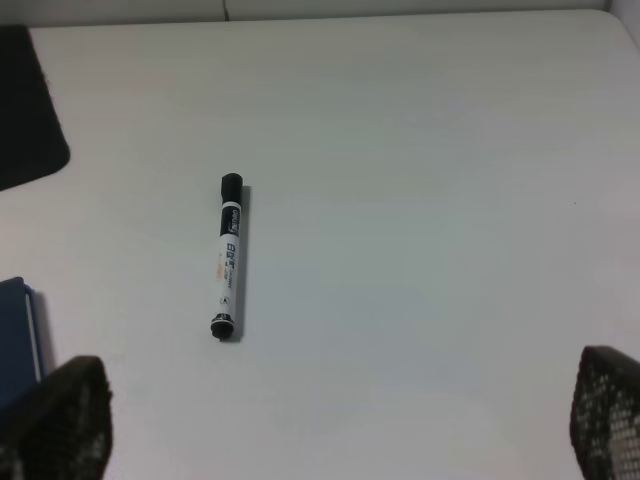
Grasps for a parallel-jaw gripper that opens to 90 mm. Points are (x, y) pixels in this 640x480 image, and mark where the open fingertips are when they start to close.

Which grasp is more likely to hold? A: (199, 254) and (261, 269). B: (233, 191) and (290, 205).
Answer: A

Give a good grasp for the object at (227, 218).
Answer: [[205, 256], [253, 254]]

